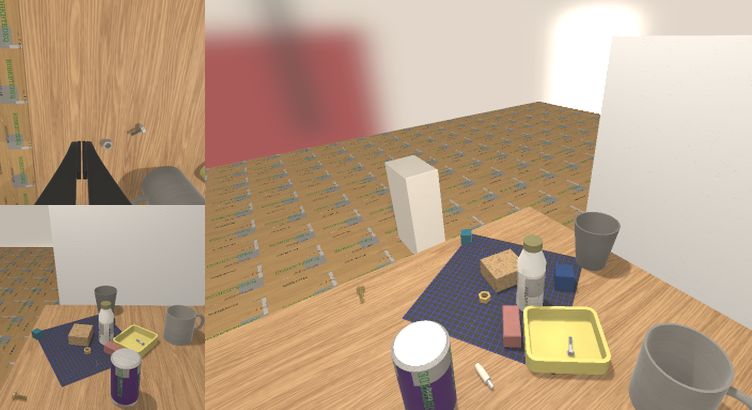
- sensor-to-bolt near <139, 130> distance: 0.29 metres
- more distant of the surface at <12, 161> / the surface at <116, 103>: the surface at <12, 161>
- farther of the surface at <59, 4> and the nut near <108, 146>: the nut near <108, 146>
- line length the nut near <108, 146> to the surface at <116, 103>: 0.08 metres
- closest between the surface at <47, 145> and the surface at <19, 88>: the surface at <47, 145>
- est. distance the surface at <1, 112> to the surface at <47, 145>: 1.08 metres
